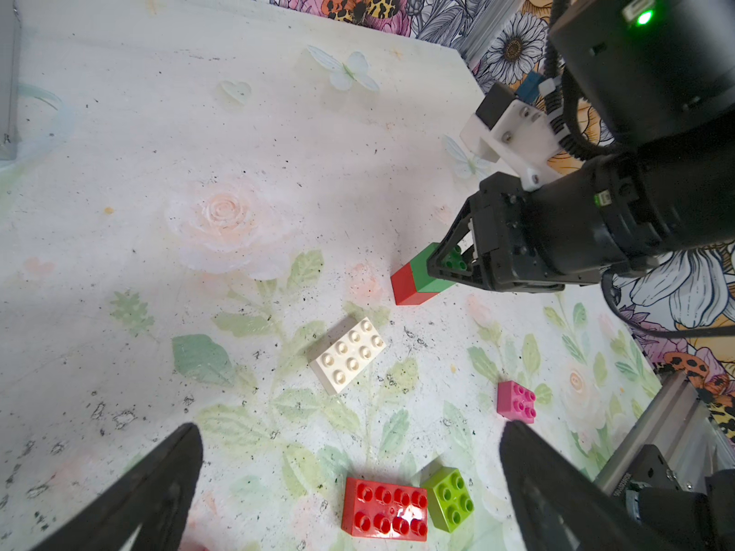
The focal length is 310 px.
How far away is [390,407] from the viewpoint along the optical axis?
289 mm

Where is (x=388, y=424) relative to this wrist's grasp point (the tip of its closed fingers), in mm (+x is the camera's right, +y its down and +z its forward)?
(22, 77, 186)

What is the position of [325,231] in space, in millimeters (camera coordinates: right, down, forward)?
(-47, -45, 330)

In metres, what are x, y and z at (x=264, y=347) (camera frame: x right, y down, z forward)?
(-0.087, 0.056, 0.258)

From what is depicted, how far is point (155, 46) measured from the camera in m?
0.322

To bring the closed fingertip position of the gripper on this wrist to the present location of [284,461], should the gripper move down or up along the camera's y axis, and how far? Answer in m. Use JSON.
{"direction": "down", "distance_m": 0.083}

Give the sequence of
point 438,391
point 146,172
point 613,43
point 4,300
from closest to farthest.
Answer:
1. point 613,43
2. point 4,300
3. point 146,172
4. point 438,391

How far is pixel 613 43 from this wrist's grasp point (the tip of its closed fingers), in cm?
16.0

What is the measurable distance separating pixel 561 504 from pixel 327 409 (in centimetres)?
21.0

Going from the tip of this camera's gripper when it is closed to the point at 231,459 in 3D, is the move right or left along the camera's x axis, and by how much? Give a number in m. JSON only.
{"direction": "left", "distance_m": 0.093}

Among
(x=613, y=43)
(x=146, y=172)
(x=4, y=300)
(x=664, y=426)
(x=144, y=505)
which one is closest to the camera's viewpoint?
(x=144, y=505)

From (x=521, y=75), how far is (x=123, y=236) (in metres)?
0.781

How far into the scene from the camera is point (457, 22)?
65.7 centimetres

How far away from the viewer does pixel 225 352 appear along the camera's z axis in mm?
242

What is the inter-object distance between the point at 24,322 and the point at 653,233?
36.8cm

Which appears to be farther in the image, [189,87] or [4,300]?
[189,87]

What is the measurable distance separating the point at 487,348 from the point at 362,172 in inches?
9.88

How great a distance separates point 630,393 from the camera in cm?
46.5

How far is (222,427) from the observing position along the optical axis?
0.223 meters

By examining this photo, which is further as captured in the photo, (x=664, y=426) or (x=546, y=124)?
(x=664, y=426)

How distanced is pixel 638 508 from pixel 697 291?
362 millimetres

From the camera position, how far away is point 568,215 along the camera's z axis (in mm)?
181

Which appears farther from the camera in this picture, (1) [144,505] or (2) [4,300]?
(2) [4,300]

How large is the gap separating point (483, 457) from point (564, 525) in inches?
10.54

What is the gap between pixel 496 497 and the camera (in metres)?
0.304

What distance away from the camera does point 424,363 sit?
0.324 metres

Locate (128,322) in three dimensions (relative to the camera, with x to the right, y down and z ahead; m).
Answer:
(-0.175, 0.032, 0.220)
